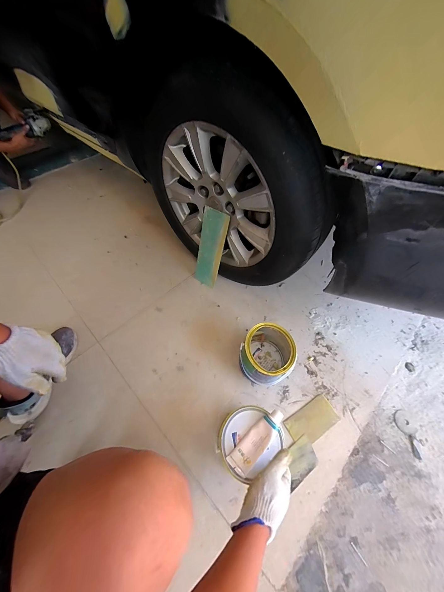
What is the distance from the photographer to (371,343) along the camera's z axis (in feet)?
2.79

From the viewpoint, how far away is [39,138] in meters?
1.04

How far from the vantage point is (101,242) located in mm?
1055

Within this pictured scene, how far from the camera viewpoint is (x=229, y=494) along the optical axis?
24.27 inches

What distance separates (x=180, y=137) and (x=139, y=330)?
2.118ft

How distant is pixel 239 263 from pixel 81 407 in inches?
27.49

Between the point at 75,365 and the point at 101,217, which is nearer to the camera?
the point at 75,365

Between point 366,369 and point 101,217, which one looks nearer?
point 366,369

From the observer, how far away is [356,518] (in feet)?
2.00

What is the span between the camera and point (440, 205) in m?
0.33

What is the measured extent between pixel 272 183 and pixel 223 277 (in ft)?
1.55

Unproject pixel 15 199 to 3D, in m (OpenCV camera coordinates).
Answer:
(-1.082, -0.513, 1.154)

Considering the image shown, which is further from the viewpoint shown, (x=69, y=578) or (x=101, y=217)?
(x=101, y=217)

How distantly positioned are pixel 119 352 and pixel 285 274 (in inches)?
24.42

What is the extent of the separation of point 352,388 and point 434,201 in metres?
0.63

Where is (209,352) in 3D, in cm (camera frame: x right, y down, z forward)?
(-4.6, 19.8, 81.3)

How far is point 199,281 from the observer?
953 mm

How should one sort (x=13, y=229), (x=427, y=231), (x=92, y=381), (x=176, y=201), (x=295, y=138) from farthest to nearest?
1. (x=13, y=229)
2. (x=176, y=201)
3. (x=92, y=381)
4. (x=295, y=138)
5. (x=427, y=231)

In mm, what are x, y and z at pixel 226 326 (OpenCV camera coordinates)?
(18, 111, 860)

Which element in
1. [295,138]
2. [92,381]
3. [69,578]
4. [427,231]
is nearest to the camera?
[69,578]

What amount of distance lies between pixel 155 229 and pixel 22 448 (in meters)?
0.97

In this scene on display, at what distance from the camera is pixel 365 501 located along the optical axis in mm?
628

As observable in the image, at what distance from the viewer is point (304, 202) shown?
1.704ft
